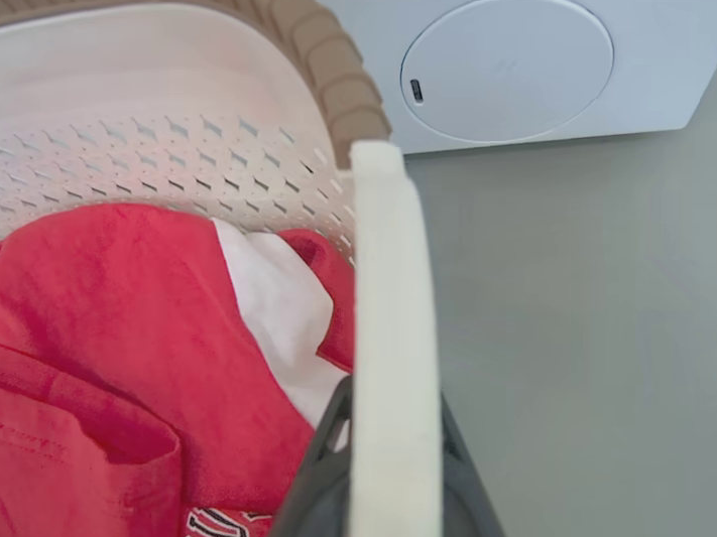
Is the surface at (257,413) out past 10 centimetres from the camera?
yes

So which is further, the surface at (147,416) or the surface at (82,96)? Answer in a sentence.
Between the surface at (147,416) and the surface at (82,96), the greater distance from the camera belongs to the surface at (147,416).

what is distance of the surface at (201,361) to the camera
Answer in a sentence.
Measured from the camera, the surface at (201,361) is 17.2 centimetres away.

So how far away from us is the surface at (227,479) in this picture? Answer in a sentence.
The scene depth at the surface at (227,479) is 16.6 centimetres.

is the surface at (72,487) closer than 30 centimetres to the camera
yes

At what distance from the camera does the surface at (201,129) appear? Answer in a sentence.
Relative to the camera, the surface at (201,129) sits at a depth of 15.1 centimetres.

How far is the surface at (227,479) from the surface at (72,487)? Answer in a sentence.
The direct distance between the surface at (227,479) and the surface at (72,487) works out to 5.0 centimetres.

